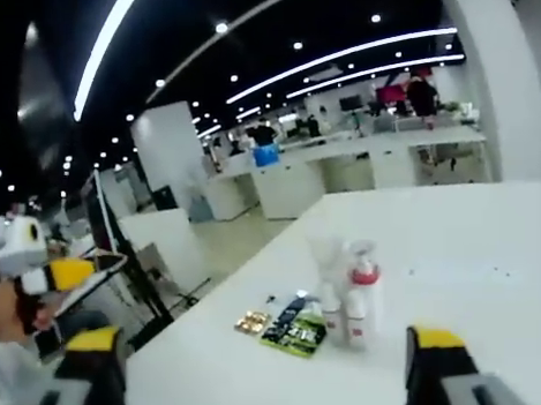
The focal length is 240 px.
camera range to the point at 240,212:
3.97 m
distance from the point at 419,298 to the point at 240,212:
3.69 m
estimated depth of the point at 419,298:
0.36 m
